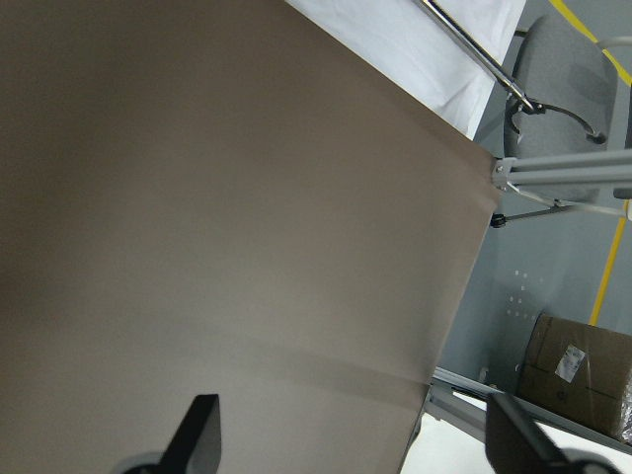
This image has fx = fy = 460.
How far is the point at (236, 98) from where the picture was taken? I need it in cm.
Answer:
41.8cm
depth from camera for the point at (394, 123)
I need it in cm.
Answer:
50.4cm
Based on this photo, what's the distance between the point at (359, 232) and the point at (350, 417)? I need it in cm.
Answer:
19.8cm
